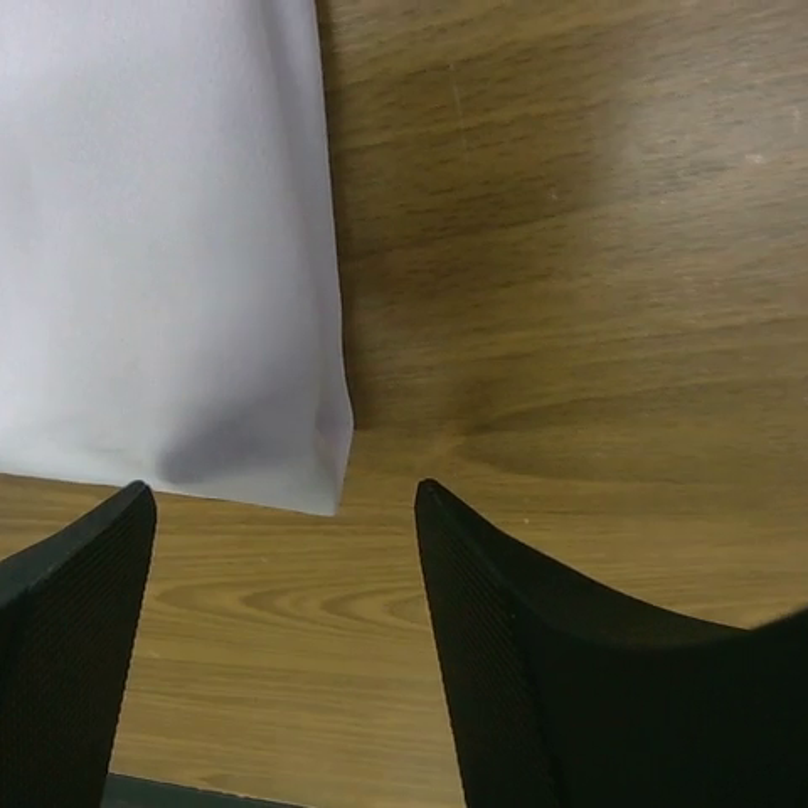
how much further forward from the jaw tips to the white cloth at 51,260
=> About 2.8 centimetres, forward only.
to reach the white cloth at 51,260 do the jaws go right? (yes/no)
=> No.
